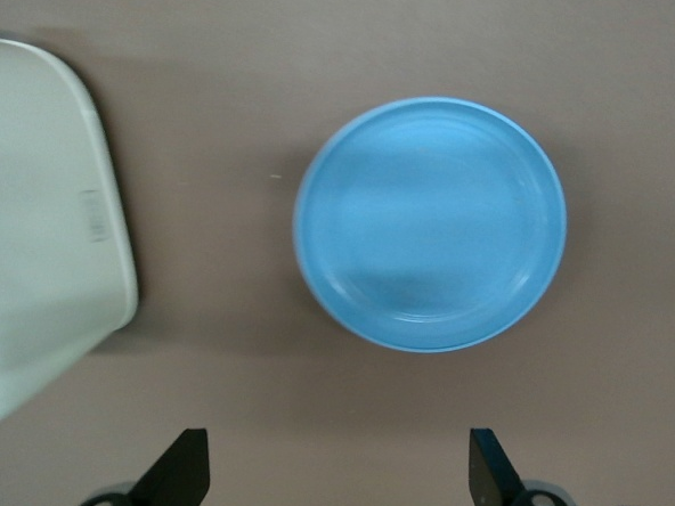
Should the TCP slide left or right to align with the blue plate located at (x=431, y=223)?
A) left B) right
B)
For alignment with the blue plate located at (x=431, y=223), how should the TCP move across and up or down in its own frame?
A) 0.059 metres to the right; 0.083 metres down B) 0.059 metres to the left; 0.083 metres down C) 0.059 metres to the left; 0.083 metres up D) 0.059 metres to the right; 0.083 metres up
D)
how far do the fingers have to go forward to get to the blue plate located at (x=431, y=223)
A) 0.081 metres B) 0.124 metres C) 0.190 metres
C)
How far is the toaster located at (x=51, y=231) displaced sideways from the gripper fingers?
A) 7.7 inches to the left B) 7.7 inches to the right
A)
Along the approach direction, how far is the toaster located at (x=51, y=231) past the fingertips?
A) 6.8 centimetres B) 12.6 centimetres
B)
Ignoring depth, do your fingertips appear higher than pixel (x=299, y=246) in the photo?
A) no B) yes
A)
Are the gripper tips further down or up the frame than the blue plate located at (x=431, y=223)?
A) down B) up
A)
